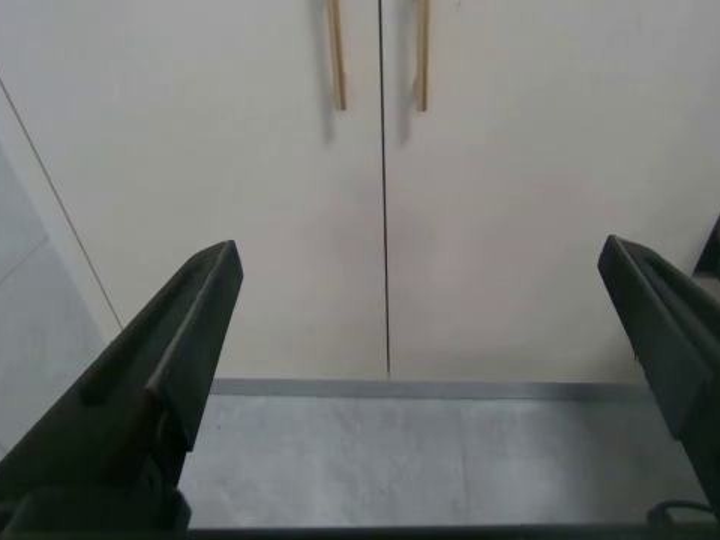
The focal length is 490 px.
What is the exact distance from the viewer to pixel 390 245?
2.031 ft

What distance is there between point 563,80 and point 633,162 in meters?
0.13

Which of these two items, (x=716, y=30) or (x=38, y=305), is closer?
(x=716, y=30)

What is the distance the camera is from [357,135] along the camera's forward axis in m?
0.53

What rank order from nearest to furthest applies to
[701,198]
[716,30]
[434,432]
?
[716,30]
[701,198]
[434,432]

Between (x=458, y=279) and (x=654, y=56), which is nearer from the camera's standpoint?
(x=654, y=56)

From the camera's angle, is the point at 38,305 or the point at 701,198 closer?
the point at 701,198

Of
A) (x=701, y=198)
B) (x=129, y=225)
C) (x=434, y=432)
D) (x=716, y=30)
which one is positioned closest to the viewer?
(x=716, y=30)

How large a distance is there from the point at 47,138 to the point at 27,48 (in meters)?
0.10

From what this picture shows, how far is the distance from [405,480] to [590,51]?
2.098 feet

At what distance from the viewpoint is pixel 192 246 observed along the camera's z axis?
638mm

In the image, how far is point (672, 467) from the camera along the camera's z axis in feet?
2.49

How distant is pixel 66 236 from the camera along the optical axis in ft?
2.11

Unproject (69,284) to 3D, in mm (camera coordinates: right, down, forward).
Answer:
(-391, 19, 685)

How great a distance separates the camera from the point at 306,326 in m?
0.72

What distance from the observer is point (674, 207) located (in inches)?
21.86

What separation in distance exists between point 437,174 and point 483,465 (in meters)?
0.49

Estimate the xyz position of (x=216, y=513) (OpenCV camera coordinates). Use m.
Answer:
(-0.214, 0.366, 0.746)

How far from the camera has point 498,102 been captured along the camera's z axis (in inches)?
19.54

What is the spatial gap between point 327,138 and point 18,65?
0.31 meters

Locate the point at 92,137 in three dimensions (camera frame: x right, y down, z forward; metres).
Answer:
(-0.291, -0.144, 0.553)

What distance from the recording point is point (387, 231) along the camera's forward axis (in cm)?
60.8

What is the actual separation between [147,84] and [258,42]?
126mm
